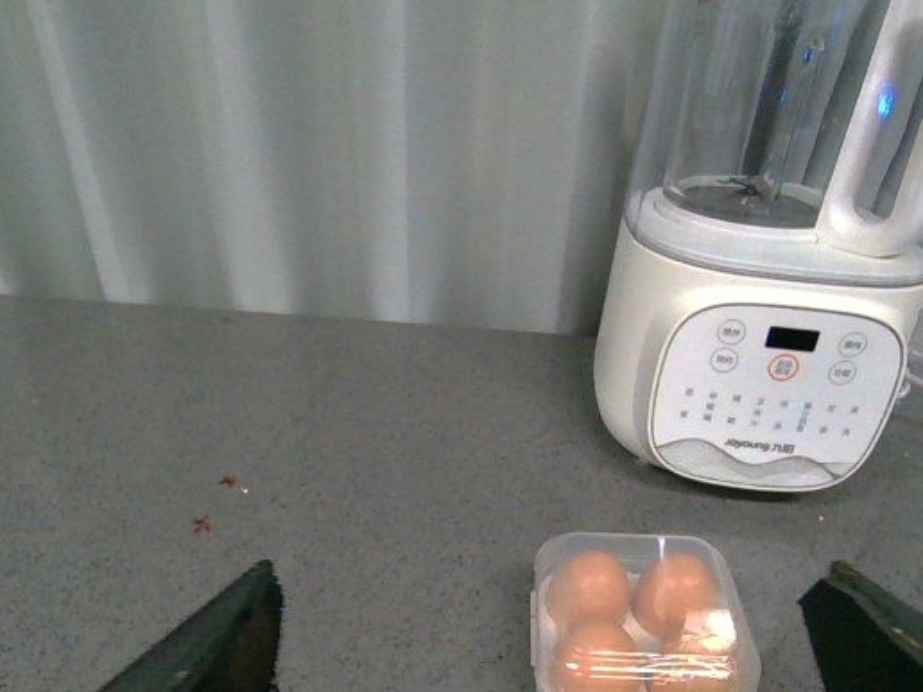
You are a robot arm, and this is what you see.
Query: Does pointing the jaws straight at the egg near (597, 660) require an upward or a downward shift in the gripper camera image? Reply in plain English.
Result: Down, toward the egg near (597, 660).
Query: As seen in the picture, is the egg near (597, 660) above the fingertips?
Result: No.
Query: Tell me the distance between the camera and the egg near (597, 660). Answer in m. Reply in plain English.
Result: Maybe 0.310m.
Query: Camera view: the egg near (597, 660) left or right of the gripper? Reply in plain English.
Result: From what I can see, right.
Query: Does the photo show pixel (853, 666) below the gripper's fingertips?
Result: Yes.
